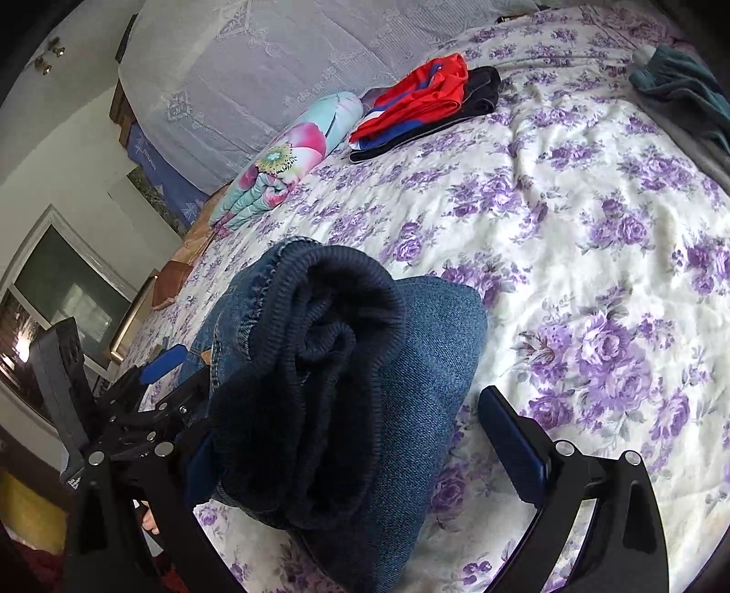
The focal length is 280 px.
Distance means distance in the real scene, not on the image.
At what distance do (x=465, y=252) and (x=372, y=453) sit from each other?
138mm

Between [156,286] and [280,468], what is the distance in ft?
3.590

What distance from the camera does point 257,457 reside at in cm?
7.7

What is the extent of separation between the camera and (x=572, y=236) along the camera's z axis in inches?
5.14

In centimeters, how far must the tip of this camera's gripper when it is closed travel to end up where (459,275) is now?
8.7

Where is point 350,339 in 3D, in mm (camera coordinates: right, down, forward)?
(-5, 9, 95)

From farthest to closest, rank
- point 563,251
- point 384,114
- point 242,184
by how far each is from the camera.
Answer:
1. point 242,184
2. point 384,114
3. point 563,251

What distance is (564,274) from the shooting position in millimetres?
123

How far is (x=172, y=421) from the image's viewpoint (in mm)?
129

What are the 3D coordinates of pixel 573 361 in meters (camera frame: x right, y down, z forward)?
(0.090, 0.022, 0.098)

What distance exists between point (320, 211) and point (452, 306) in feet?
1.068

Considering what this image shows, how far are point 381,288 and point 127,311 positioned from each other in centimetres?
193.3

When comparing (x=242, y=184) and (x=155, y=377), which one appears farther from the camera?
(x=242, y=184)

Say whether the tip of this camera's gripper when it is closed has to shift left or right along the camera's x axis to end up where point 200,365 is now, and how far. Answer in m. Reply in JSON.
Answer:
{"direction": "left", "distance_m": 0.123}

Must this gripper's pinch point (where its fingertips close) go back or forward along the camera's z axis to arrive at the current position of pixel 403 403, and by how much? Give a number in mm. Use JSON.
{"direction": "back", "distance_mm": 35}

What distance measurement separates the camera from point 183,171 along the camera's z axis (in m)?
1.002

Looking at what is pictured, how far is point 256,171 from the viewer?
20.40 inches

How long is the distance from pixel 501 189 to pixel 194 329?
0.478 meters

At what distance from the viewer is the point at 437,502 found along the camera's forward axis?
9.1 centimetres

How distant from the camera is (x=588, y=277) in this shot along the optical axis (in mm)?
113

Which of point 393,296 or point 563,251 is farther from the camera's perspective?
point 563,251

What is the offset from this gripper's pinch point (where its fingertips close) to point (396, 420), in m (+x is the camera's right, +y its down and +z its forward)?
(0.009, 0.001, -0.038)

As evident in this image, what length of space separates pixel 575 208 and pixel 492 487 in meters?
0.171

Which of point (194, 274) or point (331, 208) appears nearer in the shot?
point (331, 208)

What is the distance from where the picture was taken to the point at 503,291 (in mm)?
139

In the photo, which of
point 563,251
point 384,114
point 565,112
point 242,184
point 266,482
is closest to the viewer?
point 266,482

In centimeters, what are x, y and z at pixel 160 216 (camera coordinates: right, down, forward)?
(-140.7, -64.9, 146.6)
